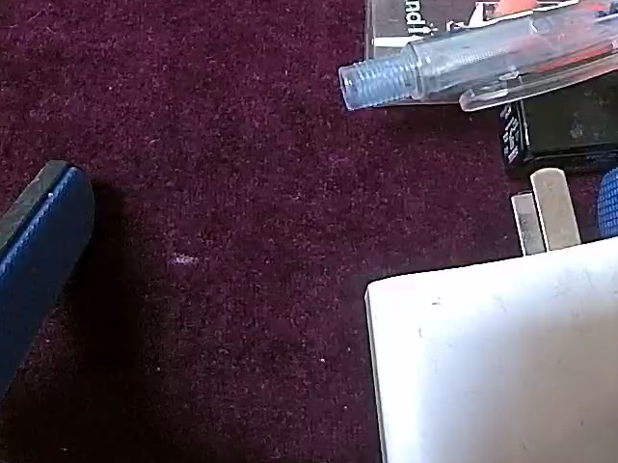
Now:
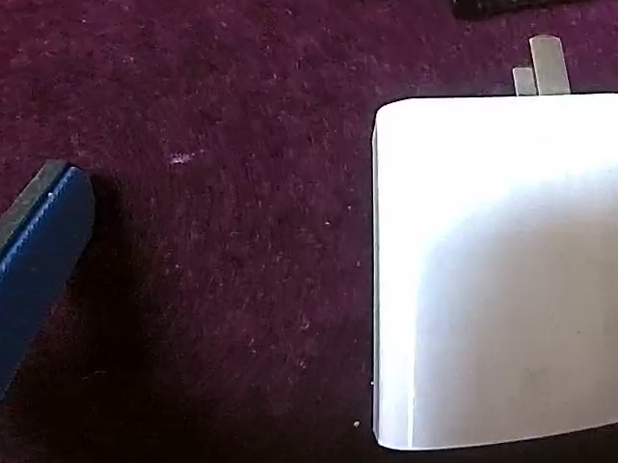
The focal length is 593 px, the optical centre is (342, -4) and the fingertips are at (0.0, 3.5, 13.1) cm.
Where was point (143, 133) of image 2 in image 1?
[149, 223]
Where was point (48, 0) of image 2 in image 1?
[78, 55]
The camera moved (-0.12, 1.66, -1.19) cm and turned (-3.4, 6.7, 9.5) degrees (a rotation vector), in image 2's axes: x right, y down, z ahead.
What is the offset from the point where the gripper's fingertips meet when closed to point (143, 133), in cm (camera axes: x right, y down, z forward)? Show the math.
Same point in image 1: (149, 223)
Lens distortion: too large to triangulate
Depth ≈ 11.5 cm
Right of the camera ≈ -4.1 cm
Down from the camera ≈ 2.8 cm
From the fingertips = (right, down, depth) - fingertips = (-4.1, 2.8, 11.5) - (0.0, 3.5, 13.1) = (-4.1, -0.7, -1.6) cm
If I closed now, would that point be between the fingertips? maybe
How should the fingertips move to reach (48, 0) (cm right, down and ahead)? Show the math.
Same point in image 1: (78, 55)
Lens distortion: too large to triangulate
Depth ≈ 13.2 cm
Right of the camera ≈ -7.2 cm
Down from the camera ≈ 0.1 cm
From the fingertips = (right, down, depth) - fingertips = (-7.2, 0.1, 13.2) - (0.0, 3.5, 13.1) = (-7.2, -3.4, 0.1) cm
If I closed now, would that point be between the fingertips? no
